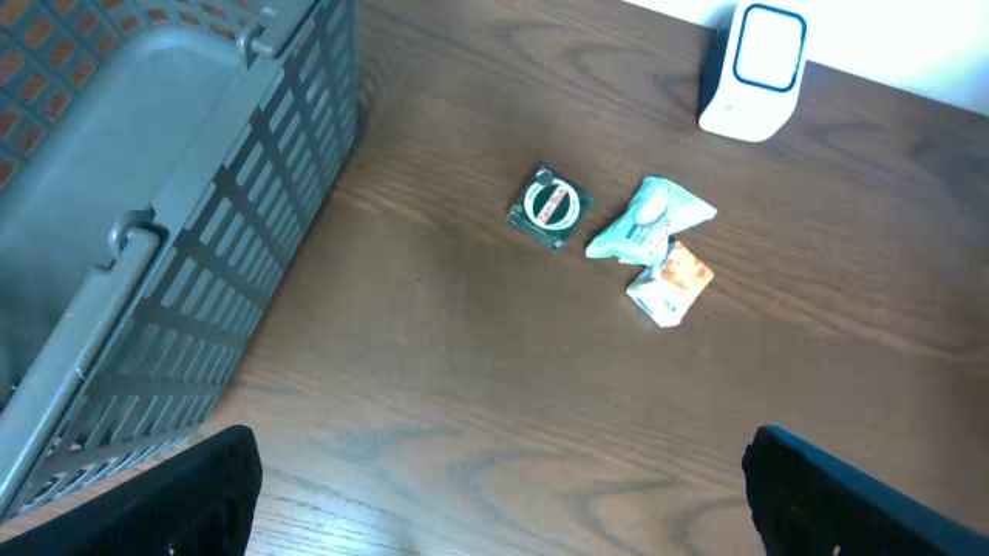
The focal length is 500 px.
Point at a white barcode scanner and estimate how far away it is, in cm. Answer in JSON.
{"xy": [757, 54], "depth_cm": 51.4}
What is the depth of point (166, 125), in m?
0.464
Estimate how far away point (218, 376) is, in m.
0.384
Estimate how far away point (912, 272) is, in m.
0.564
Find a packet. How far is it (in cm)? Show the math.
Pixel: (668, 210)
Edges: (624, 262), (685, 189)
Size in the image = √((685 - 624)² + (262 - 189)²) = 95 px
Real size ≈ 9.7 cm
Distance from the camera = focal length · real size / size in the image = 500 · 9.7 / 95 = 51.1 cm
